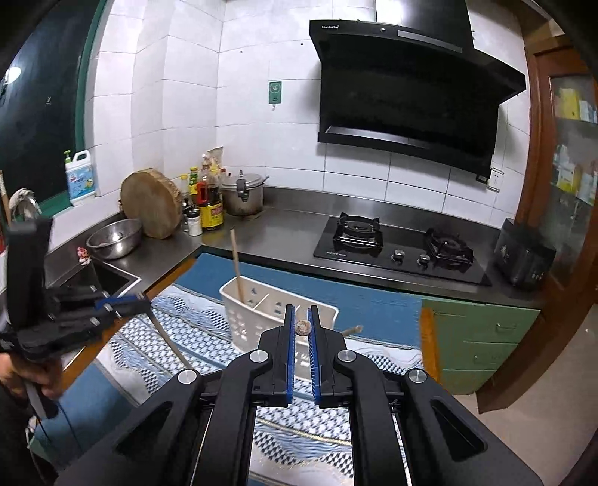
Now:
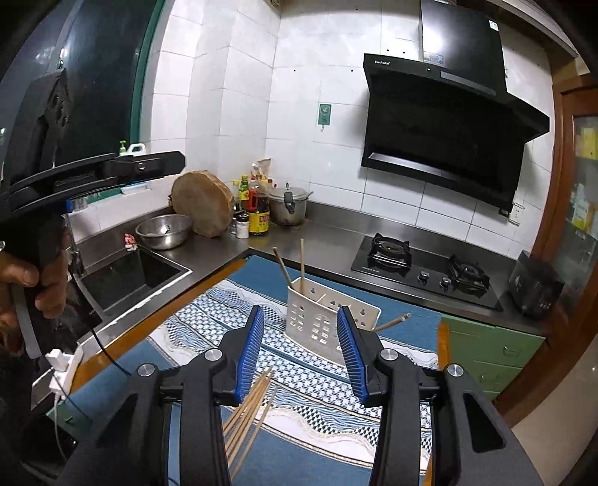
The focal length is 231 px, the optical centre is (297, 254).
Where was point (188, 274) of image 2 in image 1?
[137, 283]
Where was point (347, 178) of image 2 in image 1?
[305, 157]
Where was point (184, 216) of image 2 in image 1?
[135, 219]
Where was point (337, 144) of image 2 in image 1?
[291, 122]
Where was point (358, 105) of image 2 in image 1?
[311, 78]
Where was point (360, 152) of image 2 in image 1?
[316, 128]
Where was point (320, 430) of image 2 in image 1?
[278, 461]
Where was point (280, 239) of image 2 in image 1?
[237, 231]
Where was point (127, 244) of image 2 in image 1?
[81, 258]
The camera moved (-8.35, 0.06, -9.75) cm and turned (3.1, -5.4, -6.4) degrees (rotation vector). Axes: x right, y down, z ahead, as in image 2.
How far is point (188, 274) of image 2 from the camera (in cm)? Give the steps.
In image 1: (137, 283)
Lens distortion: too large to triangulate
Depth by eye: about 75.7 cm
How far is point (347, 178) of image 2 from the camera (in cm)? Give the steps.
In image 1: (305, 157)
Lens distortion: too large to triangulate
Depth by eye: about 123.5 cm
